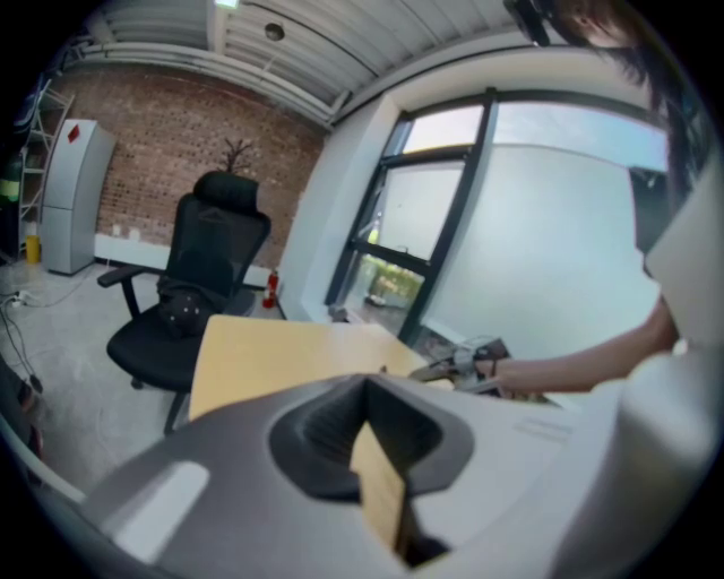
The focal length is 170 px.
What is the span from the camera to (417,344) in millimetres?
1042

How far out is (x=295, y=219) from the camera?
2.148 metres

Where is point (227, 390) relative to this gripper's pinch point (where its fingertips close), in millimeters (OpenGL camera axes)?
(-229, -110, -101)

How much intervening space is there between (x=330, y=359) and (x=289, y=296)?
1.547 metres

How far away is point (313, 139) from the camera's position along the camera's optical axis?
188.5 centimetres

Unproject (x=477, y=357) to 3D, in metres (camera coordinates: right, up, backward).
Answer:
(0.198, -0.117, -0.253)

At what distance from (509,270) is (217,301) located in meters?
1.461

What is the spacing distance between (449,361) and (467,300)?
708 millimetres

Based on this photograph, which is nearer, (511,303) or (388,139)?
(511,303)

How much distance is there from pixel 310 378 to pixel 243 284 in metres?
2.372

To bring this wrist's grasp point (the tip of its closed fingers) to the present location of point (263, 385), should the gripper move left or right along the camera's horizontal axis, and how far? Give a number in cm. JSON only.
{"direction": "left", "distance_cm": 18.8}

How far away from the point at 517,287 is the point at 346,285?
55.48 inches

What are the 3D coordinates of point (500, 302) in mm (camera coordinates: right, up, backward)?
(692, -61, -728)

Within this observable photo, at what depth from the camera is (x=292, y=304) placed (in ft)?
5.433

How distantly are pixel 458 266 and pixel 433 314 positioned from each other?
1.063 feet

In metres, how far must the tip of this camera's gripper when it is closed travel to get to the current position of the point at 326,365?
0.308

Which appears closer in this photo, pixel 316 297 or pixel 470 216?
pixel 470 216

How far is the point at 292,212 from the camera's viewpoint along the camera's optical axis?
7.071 ft

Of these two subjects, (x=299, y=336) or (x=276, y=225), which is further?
(x=276, y=225)

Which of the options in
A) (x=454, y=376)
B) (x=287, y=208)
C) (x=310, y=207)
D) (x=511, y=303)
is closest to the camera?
(x=454, y=376)

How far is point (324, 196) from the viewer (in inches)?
61.27

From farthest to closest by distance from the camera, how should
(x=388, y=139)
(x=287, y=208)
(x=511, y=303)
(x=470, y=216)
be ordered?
(x=287, y=208) > (x=388, y=139) > (x=470, y=216) > (x=511, y=303)

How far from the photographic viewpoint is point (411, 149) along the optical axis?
4.397 ft

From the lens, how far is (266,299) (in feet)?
6.086

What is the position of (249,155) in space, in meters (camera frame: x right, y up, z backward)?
(-1.396, 1.657, -1.530)

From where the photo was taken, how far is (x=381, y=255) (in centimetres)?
127.7

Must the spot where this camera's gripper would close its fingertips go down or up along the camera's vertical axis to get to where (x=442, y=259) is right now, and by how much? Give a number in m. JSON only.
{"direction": "up", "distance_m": 0.223}
